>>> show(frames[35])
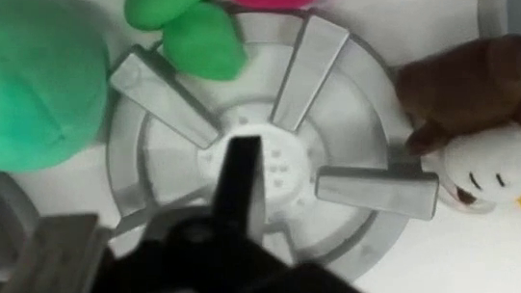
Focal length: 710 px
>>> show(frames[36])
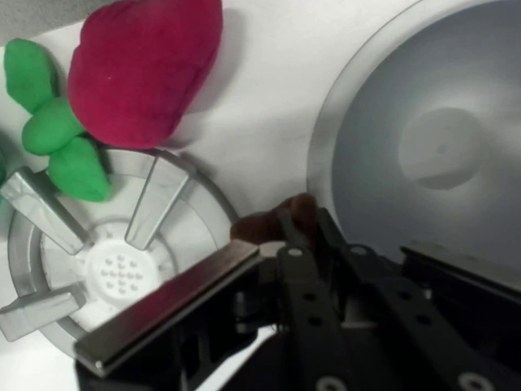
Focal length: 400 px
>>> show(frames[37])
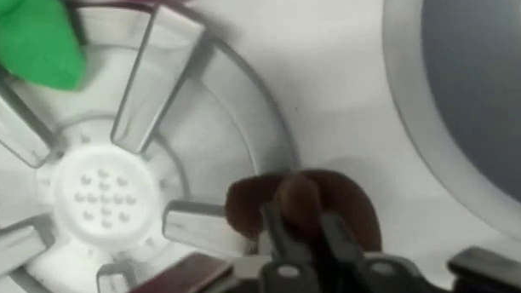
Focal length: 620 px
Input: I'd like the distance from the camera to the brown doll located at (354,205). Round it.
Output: I'd say 0.18 m.
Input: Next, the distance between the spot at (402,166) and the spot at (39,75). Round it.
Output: Best guess: 0.12 m.
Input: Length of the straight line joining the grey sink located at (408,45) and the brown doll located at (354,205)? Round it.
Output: roughly 0.06 m
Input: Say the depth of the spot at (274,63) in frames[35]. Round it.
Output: Close to 0.29 m.
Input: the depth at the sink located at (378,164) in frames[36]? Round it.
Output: Its depth is about 0.20 m.
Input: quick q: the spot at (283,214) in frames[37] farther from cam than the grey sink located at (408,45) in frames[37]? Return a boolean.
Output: False
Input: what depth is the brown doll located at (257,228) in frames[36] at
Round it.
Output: Close to 0.17 m.
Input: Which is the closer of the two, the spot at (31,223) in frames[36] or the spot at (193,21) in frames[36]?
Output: Closer: the spot at (193,21) in frames[36]
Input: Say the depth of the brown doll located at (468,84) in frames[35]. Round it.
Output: Around 0.25 m.
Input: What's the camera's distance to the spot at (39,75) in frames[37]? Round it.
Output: Close to 0.20 m.
